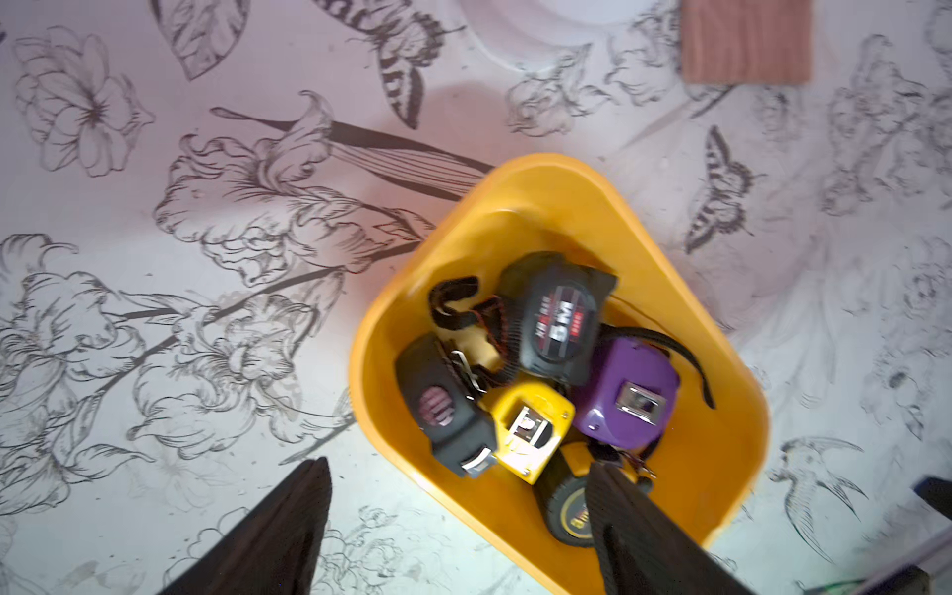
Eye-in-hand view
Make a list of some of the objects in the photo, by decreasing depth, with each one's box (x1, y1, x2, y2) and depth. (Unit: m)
brown wooden block: [681, 0, 812, 84], 0.228 m
yellow plastic bin: [350, 154, 769, 594], 0.223 m
purple tape measure: [572, 337, 680, 450], 0.215 m
yellow tape measure: [480, 380, 575, 484], 0.208 m
white plastic container: [459, 0, 653, 72], 0.208 m
black tape measure: [429, 252, 617, 386], 0.183 m
black tape measure: [395, 333, 497, 476], 0.163 m

